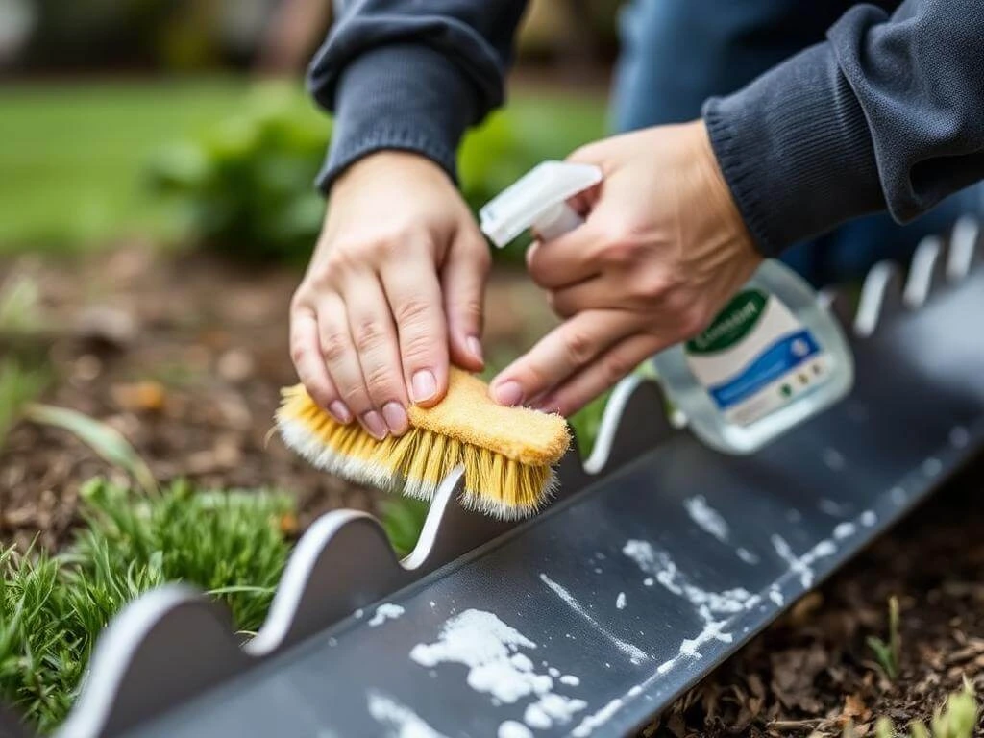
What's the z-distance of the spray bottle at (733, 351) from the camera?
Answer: About 87.1 cm
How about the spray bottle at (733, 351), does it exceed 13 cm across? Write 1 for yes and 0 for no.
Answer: 0
